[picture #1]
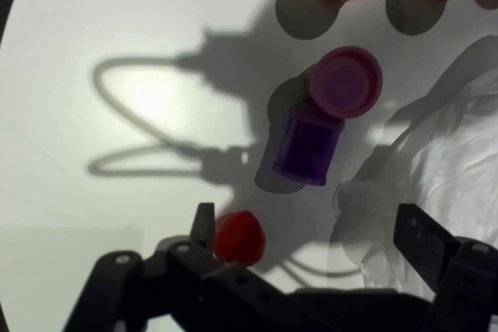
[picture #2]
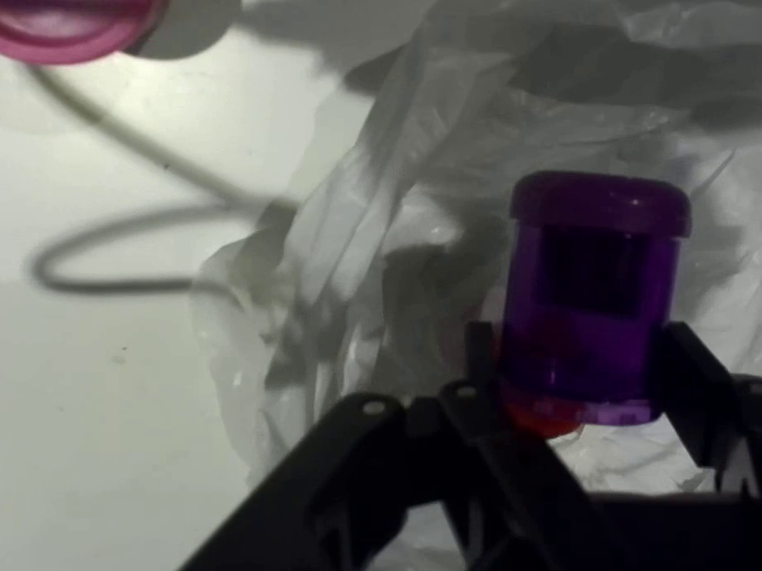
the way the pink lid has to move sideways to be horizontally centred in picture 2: right.
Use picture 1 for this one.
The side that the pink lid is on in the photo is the right.
